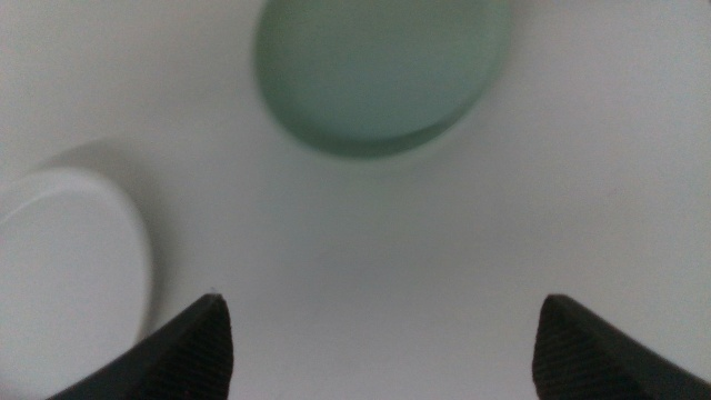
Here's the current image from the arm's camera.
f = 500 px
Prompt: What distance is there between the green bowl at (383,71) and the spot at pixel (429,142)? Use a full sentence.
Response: The direct distance between the green bowl at (383,71) and the spot at pixel (429,142) works out to 6.5 centimeters.

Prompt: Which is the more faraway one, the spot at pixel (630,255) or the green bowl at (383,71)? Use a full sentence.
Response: As for the spot at pixel (630,255) and the green bowl at (383,71), the farther away is the green bowl at (383,71).

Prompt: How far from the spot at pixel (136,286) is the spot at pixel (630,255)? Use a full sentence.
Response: distance from the spot at pixel (630,255) to the spot at pixel (136,286) is roughly 34.0 centimeters

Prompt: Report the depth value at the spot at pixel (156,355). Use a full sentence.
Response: The distance between the lens and the spot at pixel (156,355) is 8.7 centimeters.

